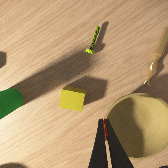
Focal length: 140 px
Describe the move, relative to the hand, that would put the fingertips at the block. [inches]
Left: 1.5in / up: 0.7in / forward: 1.1in.
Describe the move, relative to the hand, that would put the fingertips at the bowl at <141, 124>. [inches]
Right: 2.3in / down: 1.0in / forward: 1.7in.
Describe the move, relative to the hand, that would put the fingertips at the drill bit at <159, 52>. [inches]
Right: 2.8in / up: 2.9in / forward: 1.3in.
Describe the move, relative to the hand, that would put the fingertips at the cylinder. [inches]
Left: 4.5in / up: 0.6in / forward: 0.4in.
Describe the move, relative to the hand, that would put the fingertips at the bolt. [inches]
Left: 0.4in / up: 3.5in / forward: 1.5in.
